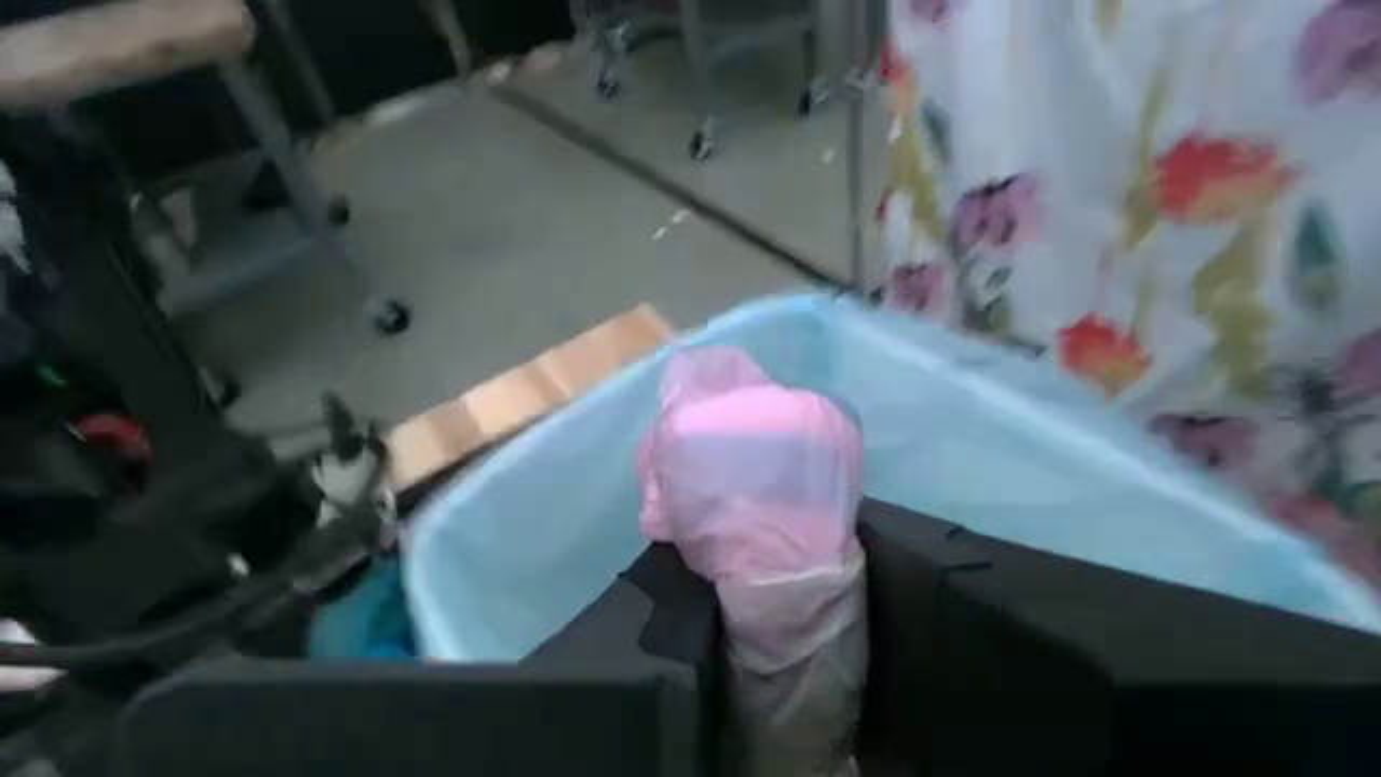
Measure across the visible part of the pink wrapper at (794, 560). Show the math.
Physical span ~ 2.0 cm
Opposite edges: (686, 564), (863, 558)
Span in the image = sqrt((863 - 686)**2 + (564 - 558)**2) = 177 px
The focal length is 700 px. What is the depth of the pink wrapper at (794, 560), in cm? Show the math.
Depth = focal length * physical span / span in the image = 700 * 2.0 / 177 = 7.9 cm
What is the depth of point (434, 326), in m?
2.39
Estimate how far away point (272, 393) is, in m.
2.25
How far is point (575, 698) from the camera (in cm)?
3.7
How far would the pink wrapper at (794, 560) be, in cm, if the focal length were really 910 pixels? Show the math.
Depth = focal length * physical span / span in the image = 910 * 2.0 / 177 = 10.3 cm
